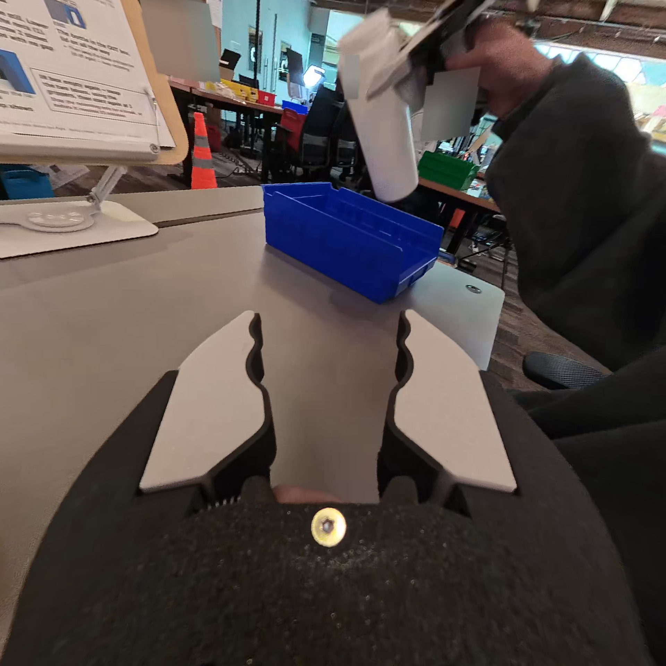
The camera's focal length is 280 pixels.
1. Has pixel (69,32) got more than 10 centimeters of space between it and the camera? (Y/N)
Y.
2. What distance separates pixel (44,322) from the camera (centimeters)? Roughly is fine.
~28 centimeters.
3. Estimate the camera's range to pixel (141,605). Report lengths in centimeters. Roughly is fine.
~4 centimeters.
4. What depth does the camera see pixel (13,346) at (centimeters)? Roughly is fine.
~25 centimeters.
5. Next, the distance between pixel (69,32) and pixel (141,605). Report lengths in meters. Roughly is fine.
~0.56 meters.
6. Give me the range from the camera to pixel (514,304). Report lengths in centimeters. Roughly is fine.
~236 centimeters.
